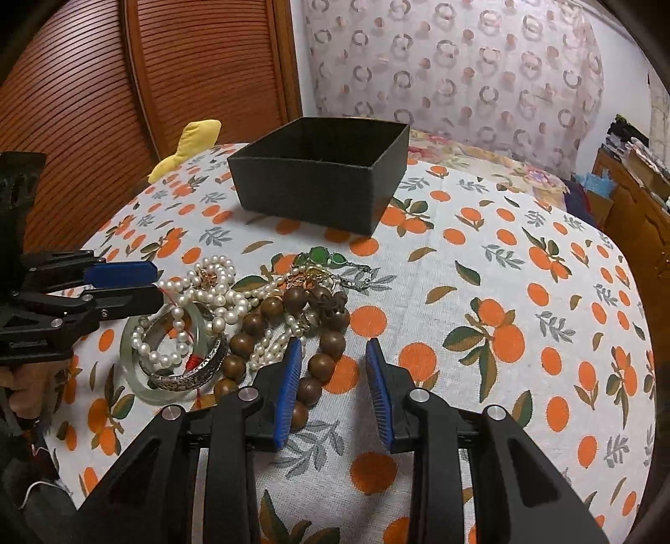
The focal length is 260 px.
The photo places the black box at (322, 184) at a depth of 0.17 m.
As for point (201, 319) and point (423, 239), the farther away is point (423, 239).
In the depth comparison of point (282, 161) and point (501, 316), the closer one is point (501, 316).
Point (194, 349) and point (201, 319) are 0.02 m apart.
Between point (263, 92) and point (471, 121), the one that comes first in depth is point (263, 92).
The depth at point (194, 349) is 0.13 m.
